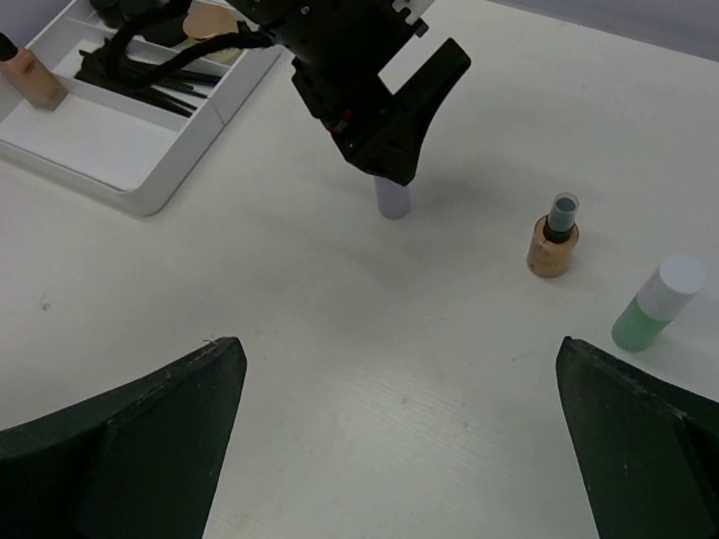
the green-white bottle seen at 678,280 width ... 2.9 cm
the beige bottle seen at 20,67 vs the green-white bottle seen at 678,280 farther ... the beige bottle
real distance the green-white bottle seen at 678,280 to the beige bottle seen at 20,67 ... 67.1 cm
